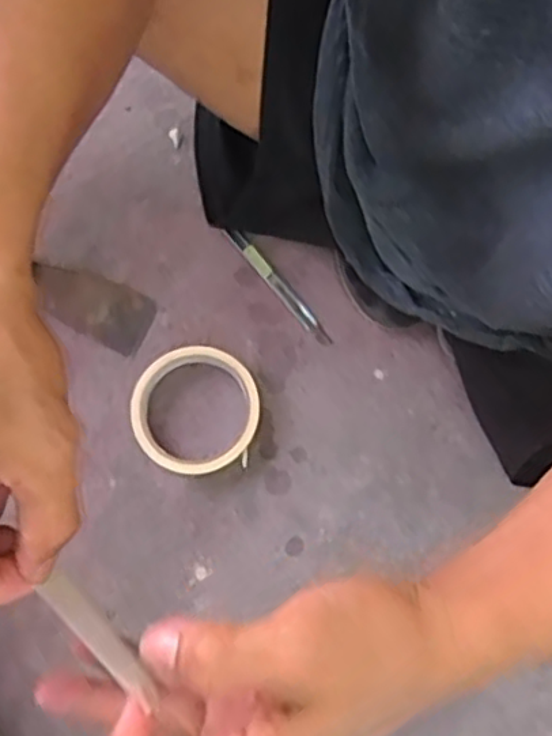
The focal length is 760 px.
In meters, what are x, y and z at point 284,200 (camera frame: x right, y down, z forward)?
(0.006, -0.121, 0.539)

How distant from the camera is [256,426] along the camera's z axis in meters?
0.582

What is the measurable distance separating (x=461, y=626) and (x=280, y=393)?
1.038ft

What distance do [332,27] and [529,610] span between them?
33.6 cm

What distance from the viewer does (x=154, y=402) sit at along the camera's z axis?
59.4 cm

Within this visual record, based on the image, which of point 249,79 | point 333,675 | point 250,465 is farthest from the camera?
point 250,465

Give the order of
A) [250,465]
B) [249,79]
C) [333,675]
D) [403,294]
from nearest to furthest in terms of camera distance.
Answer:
1. [333,675]
2. [249,79]
3. [403,294]
4. [250,465]

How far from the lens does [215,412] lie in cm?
59.4

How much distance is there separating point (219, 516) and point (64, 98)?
1.181ft

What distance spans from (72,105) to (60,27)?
0.031 m

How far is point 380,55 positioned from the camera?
0.392 meters

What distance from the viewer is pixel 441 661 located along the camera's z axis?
11.56 inches

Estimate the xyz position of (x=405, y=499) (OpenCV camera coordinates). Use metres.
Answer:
(0.099, 0.099, 0.595)

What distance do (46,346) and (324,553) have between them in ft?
1.136

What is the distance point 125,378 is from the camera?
0.593m

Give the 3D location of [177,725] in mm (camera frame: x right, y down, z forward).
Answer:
(-38, 135, 312)

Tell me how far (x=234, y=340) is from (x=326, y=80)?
226mm

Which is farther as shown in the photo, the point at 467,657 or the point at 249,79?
the point at 249,79

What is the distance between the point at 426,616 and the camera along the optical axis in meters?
0.302

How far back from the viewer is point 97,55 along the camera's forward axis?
0.315 meters

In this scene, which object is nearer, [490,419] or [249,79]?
[249,79]

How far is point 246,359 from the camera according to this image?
23.81 inches

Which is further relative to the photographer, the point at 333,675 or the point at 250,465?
the point at 250,465
